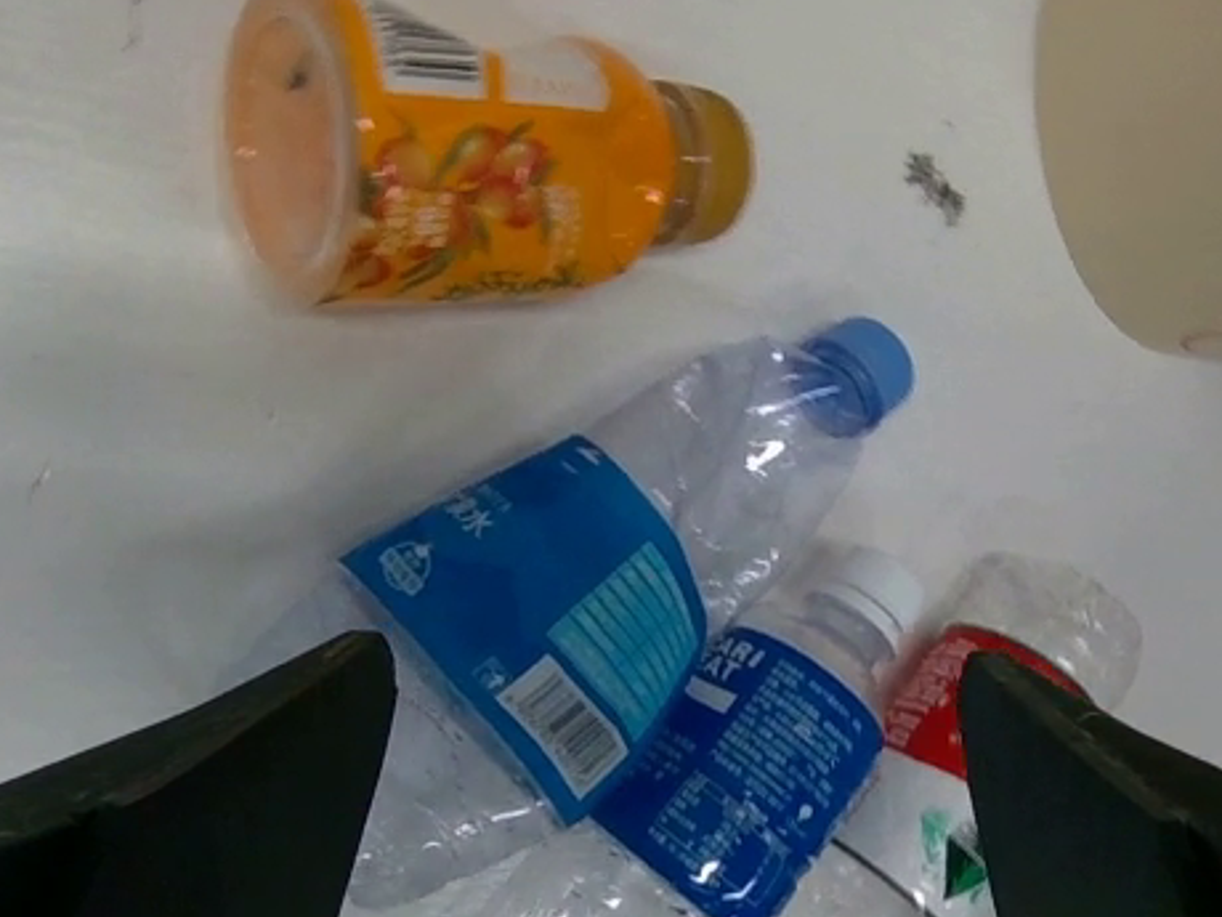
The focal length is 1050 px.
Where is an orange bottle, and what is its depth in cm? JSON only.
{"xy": [407, 163], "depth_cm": 18.8}
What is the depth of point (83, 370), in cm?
22.2
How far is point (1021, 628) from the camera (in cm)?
34.8
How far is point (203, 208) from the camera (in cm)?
23.0
